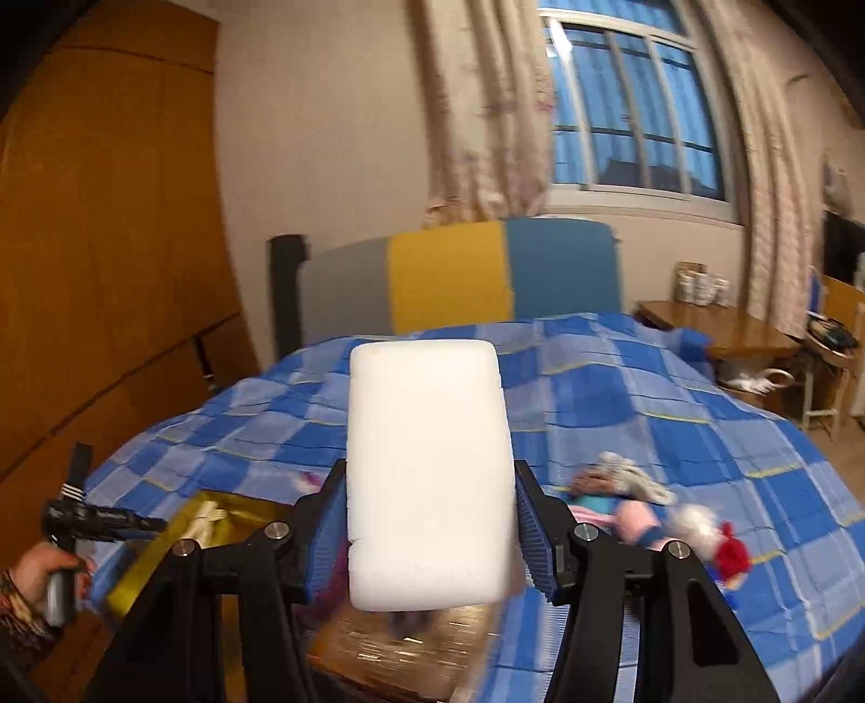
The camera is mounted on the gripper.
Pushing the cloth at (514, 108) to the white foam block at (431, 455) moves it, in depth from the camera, closer
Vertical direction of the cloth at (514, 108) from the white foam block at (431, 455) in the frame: up
